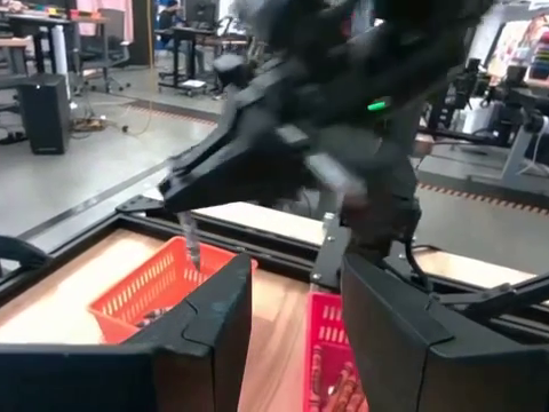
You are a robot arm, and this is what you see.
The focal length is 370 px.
Question: Using the camera on my hand, how far up or down is the orange basket located at (145,300) from where I point?
Answer: down 18.2cm

Question: How far away along the pointing direction is the orange basket located at (145,300) from the gripper fingertips?
Answer: ~25.7cm

Question: If I wanted my jaws lined up with the orange basket located at (145,300), how far would I slide sideways?
Answer: left 14.6cm

